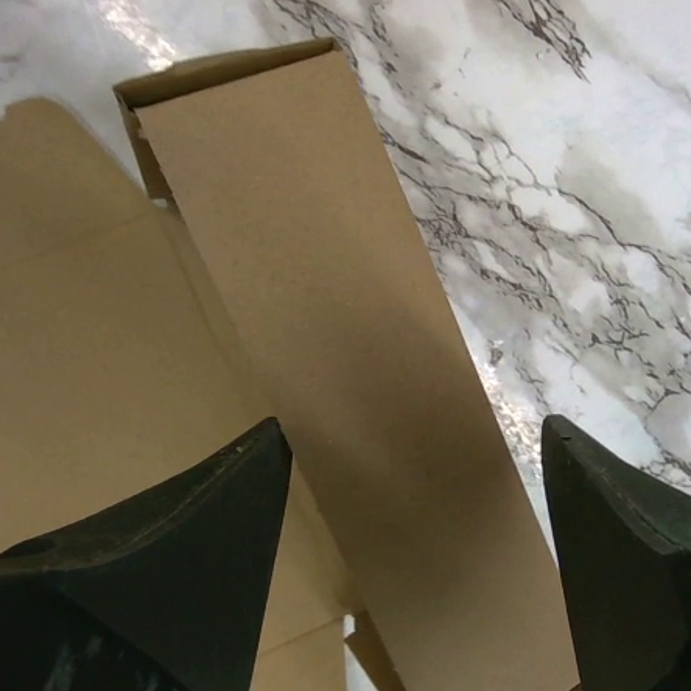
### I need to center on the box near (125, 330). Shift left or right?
left

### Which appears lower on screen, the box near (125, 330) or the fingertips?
the fingertips

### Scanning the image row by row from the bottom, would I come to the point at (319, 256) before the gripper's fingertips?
no

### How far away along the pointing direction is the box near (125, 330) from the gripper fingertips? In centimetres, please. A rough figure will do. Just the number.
7

